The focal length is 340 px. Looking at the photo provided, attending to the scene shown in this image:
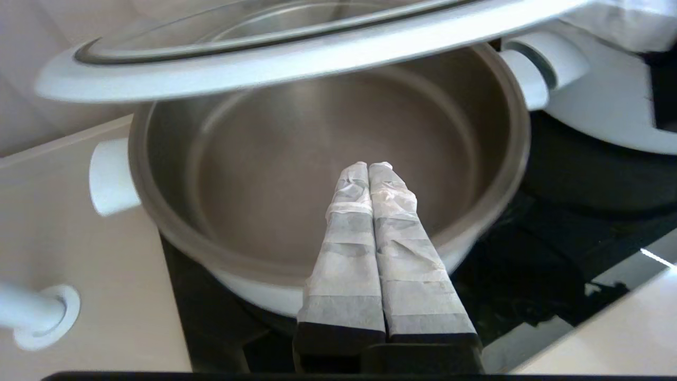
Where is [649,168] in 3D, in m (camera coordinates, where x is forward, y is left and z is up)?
(0.375, -0.342, 0.031)

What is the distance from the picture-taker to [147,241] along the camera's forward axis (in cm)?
35.1

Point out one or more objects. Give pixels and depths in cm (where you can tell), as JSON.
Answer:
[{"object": "pot", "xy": [497, 174], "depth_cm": 24.2}, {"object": "lid", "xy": [295, 55]}]

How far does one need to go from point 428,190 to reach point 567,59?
0.614ft

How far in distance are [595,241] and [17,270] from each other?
574mm

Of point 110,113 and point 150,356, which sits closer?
point 150,356

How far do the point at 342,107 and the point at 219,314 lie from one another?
266 mm

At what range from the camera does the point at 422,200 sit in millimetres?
340

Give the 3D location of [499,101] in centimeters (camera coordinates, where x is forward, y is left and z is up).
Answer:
(29.9, -14.1, 8.3)

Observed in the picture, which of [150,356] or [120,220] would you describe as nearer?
[150,356]

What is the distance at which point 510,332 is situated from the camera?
0.29 m

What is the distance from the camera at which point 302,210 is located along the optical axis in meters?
0.36

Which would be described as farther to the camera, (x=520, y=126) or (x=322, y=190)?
(x=322, y=190)

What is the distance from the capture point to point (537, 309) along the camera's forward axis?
301 mm

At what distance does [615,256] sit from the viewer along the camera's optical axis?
32.3 centimetres

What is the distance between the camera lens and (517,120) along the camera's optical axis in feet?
0.89

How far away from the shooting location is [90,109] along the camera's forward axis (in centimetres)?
42.9

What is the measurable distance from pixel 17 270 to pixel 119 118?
0.655 feet
